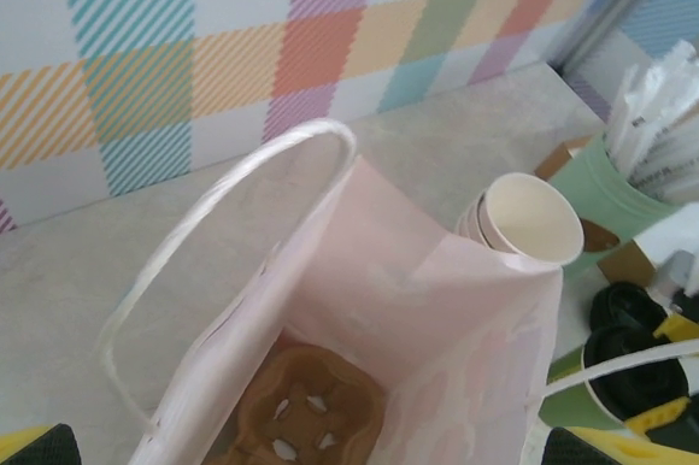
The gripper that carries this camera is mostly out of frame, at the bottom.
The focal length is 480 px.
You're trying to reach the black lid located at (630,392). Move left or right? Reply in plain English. Right, as far as I can tell.
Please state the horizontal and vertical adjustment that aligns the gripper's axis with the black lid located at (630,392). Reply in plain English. Shift 10.1 inches right and 6.8 inches down.
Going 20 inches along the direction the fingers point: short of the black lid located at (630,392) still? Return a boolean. false
